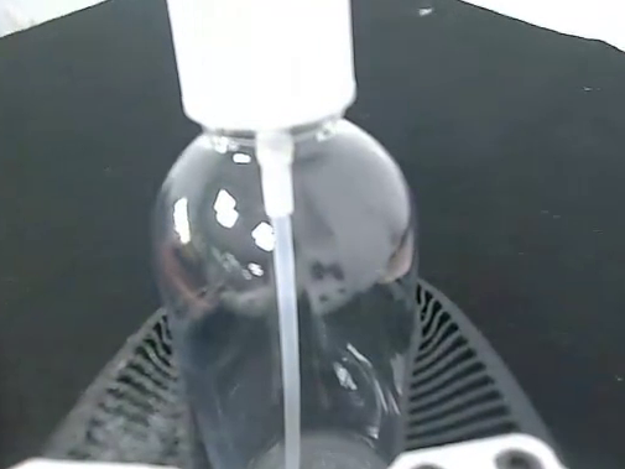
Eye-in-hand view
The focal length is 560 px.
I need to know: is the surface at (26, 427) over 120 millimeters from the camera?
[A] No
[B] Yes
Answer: B
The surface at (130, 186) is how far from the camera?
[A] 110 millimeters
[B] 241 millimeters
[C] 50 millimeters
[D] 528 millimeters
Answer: B
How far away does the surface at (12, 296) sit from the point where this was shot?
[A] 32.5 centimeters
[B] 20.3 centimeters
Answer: B
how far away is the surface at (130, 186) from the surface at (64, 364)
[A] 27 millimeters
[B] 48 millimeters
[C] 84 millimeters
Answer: C
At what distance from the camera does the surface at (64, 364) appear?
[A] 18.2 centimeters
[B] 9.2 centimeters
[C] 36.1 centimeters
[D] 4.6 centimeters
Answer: A
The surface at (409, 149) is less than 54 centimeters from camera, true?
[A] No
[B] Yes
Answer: B
